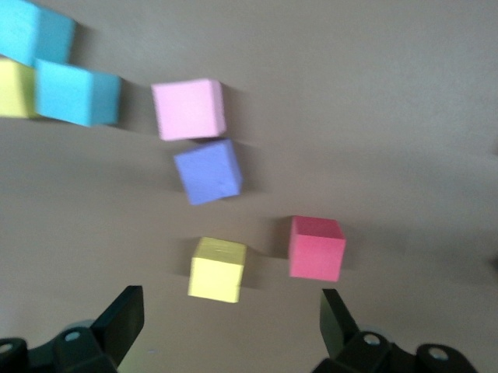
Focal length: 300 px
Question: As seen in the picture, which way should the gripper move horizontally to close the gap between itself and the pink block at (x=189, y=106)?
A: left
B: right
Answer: A: left

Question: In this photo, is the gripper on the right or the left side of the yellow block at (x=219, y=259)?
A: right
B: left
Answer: A: right

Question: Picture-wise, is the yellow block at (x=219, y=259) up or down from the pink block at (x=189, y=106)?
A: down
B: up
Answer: A: down

